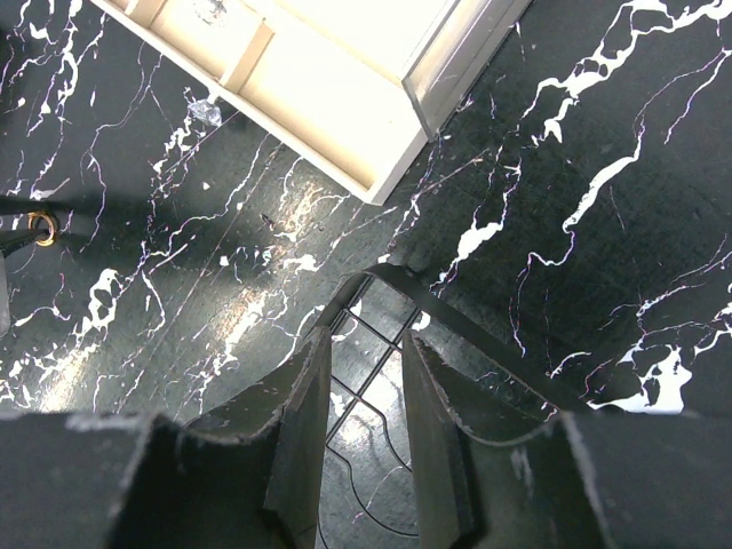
For this image, is the camera closer to pixel x=216, y=22 or not, when compared with pixel x=5, y=172? Reply YES or NO.
YES

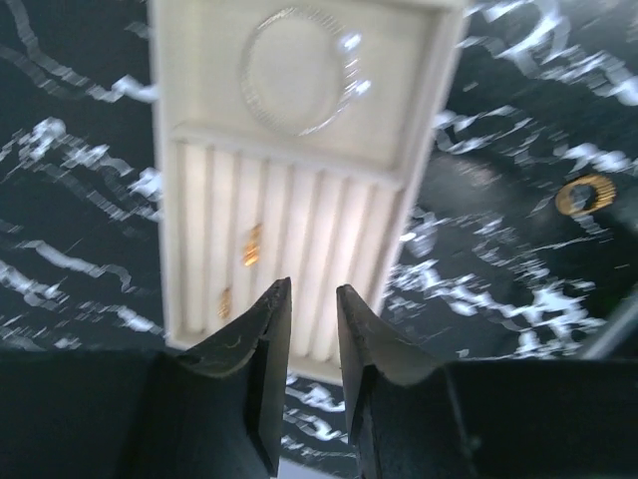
For this image, is the camera closer to pixel x=249, y=378 or not, when compared with pixel x=597, y=282? Reply YES or NO.
YES

